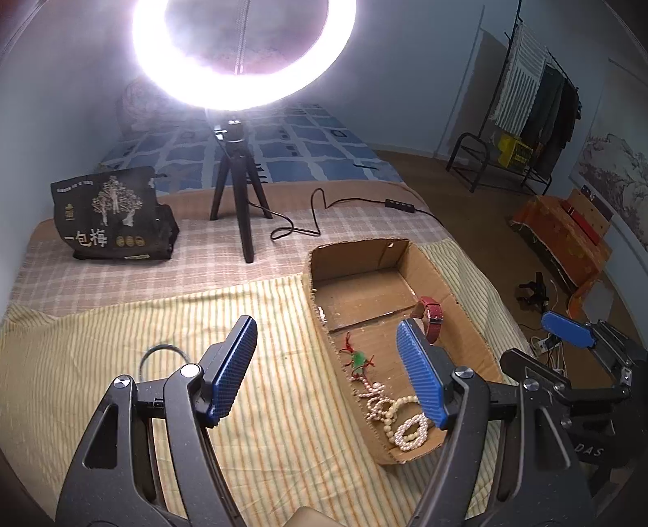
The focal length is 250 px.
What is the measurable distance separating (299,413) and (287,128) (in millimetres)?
936

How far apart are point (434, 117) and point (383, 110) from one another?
1.548 feet

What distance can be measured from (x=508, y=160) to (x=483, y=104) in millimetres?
568

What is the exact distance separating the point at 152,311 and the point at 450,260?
19.39 inches

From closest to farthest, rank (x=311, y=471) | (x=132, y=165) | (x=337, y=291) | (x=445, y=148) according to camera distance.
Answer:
(x=311, y=471)
(x=337, y=291)
(x=132, y=165)
(x=445, y=148)

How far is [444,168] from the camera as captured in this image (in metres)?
1.78

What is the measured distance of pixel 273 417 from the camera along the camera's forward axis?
0.732 feet

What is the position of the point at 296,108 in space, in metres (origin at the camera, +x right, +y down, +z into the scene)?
(-0.147, -0.806, 1.130)

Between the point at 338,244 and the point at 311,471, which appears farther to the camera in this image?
the point at 338,244

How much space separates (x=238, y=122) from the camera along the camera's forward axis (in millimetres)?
276

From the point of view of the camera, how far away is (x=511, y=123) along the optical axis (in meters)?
1.31

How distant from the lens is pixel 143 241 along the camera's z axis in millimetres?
294

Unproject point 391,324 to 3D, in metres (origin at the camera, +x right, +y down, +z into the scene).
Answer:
(0.091, 0.082, 0.322)

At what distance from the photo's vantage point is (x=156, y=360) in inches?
9.20

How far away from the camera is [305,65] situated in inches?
9.26

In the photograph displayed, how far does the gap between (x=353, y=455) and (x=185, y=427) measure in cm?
22.9

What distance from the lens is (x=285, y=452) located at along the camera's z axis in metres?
0.20

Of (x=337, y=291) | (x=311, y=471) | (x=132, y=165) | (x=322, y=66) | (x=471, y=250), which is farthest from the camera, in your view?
(x=471, y=250)

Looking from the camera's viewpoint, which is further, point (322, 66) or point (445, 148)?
point (445, 148)

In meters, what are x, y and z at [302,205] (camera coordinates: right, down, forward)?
(-0.042, -0.114, 0.485)

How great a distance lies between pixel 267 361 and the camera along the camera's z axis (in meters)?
0.27

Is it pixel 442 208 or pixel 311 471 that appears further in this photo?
pixel 442 208

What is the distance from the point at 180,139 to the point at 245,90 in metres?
0.64
